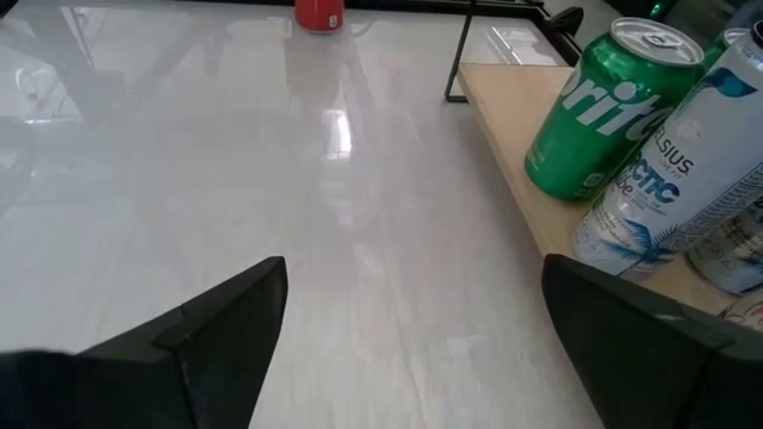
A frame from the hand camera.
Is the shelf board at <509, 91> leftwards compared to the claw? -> No.
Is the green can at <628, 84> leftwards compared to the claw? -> No.
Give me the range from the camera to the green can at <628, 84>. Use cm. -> About 22.9 cm.
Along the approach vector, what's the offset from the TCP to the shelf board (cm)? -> About 32.8 cm.
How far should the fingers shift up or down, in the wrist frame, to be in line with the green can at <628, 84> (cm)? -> Up by 4.7 cm.
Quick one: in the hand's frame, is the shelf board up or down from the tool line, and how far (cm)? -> Up by 3.3 cm.
